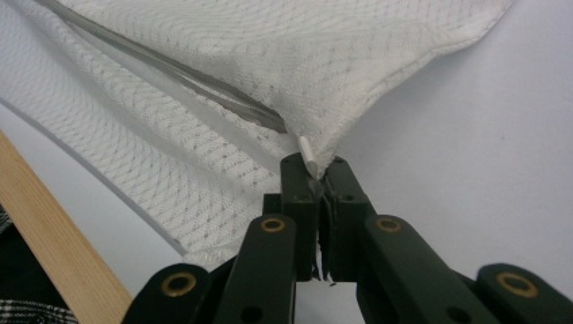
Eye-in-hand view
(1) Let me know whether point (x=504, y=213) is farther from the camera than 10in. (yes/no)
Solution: no
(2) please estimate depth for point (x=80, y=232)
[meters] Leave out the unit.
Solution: 0.175
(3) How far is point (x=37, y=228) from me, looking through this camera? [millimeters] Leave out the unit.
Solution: 182
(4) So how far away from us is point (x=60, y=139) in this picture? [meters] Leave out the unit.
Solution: 0.195
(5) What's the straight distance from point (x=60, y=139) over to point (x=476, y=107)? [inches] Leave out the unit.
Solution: 10.5
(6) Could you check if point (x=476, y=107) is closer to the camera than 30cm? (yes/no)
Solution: yes
